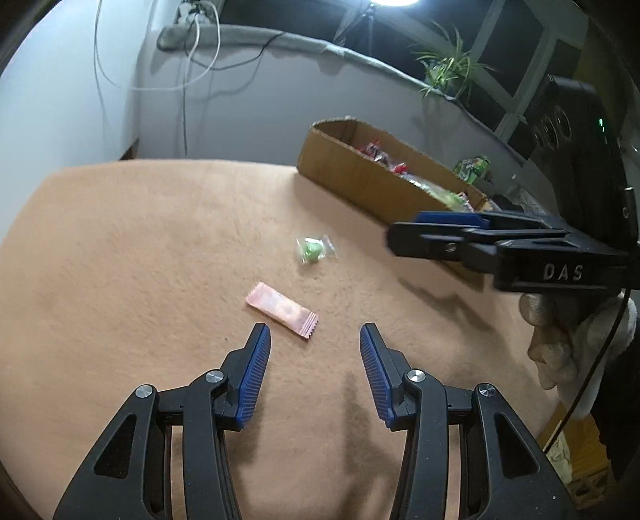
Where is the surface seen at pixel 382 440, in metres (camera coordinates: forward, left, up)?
(0.122, -0.042, -0.109)

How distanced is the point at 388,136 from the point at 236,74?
16.71 inches

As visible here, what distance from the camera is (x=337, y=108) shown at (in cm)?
58.5

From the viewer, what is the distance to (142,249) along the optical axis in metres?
0.15

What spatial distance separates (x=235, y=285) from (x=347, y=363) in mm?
93

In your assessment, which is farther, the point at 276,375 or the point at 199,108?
the point at 199,108

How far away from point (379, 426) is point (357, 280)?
0.12 metres

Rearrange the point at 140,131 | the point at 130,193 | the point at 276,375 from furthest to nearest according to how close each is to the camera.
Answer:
1. the point at 140,131
2. the point at 130,193
3. the point at 276,375

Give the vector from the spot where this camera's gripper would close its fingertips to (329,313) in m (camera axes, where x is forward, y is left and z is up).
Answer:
(0.044, -0.010, 0.001)

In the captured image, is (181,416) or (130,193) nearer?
(181,416)

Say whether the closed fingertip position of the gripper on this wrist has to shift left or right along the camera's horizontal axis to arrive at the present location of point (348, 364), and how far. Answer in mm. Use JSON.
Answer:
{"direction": "right", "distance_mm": 22}

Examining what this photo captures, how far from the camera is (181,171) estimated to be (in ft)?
0.74

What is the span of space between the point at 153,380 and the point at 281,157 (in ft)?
2.26

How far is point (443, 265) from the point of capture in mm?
262

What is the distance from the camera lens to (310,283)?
0.614 ft

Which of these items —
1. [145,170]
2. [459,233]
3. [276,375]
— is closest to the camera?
[459,233]

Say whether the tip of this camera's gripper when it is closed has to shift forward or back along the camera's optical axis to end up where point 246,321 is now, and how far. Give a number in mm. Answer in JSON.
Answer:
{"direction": "forward", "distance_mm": 21}

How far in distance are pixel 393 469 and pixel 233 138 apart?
734 mm

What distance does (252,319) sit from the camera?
153 millimetres

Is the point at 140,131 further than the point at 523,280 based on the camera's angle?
Yes

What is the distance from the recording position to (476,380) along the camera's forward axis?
0.555 feet

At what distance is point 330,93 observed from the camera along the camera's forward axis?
0.55 metres

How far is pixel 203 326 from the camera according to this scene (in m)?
0.14

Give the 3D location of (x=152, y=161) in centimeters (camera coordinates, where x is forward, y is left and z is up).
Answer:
(22.5, 19.3, 12.4)

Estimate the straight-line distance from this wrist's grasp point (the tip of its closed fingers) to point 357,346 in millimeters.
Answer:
49

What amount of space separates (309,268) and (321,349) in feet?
0.22

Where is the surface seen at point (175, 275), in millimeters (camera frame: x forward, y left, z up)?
(153, 98, -7)
